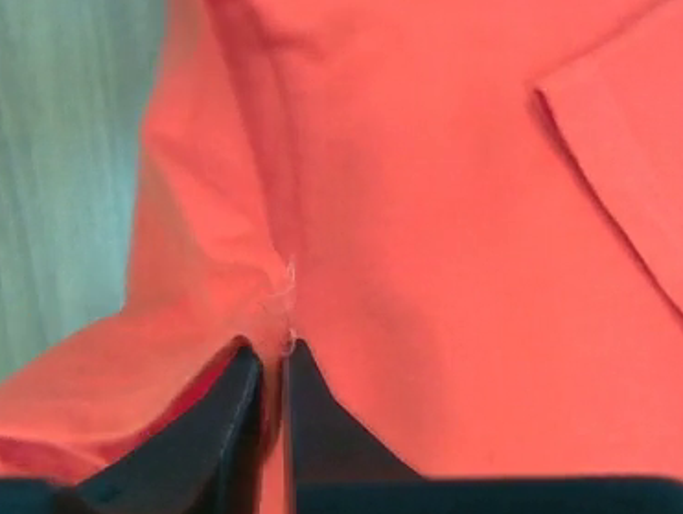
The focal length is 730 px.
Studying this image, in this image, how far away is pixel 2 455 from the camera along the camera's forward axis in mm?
177

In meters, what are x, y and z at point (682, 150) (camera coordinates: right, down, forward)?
(0.105, -0.033, 0.231)

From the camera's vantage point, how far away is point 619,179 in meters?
0.231

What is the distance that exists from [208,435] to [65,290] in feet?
0.573

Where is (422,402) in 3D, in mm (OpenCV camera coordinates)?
(25, 46, 233)

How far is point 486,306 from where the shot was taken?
0.769ft

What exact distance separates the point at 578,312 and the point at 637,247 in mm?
27

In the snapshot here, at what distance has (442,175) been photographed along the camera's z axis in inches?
9.41

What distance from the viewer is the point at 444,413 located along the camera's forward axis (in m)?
0.232

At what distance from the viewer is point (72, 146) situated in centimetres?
25.2

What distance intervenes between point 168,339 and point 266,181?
70 mm

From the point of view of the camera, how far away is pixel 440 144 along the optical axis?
0.240m

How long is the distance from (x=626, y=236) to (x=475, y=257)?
47 mm

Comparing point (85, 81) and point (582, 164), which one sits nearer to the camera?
point (582, 164)

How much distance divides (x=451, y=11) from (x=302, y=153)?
0.068 m

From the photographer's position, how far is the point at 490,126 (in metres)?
0.239

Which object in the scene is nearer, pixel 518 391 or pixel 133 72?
pixel 518 391

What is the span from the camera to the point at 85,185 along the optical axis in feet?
0.822

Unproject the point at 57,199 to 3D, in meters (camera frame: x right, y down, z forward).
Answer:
(-0.100, -0.020, 0.251)

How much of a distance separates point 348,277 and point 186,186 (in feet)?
0.206
